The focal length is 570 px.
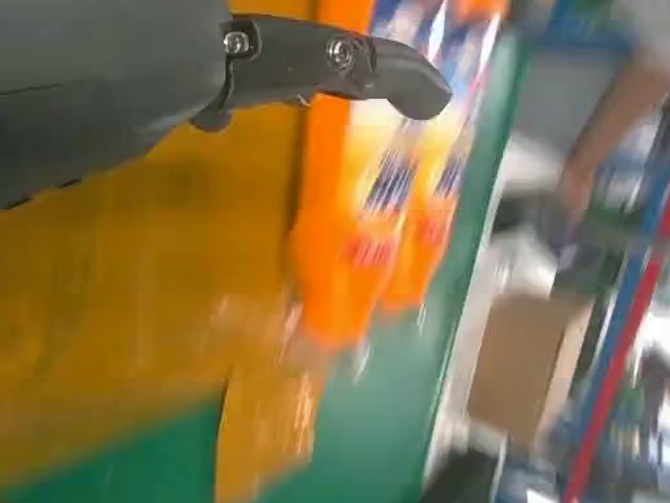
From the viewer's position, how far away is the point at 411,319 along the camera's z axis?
2.150 ft

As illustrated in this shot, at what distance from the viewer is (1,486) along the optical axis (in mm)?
280

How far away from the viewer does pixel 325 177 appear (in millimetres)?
371

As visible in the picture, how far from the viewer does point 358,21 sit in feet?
1.18

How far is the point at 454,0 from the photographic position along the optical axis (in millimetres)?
408

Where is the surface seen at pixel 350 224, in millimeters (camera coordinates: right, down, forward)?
(11, -18, 384)

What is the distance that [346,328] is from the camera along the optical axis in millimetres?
421

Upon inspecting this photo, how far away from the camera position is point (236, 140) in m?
0.35

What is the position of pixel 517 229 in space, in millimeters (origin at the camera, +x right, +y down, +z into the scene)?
(284, -34, 881)

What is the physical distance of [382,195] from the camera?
403 millimetres

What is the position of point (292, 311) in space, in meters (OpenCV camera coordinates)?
(-0.034, 0.048, 0.453)

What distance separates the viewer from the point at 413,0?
1.263 feet
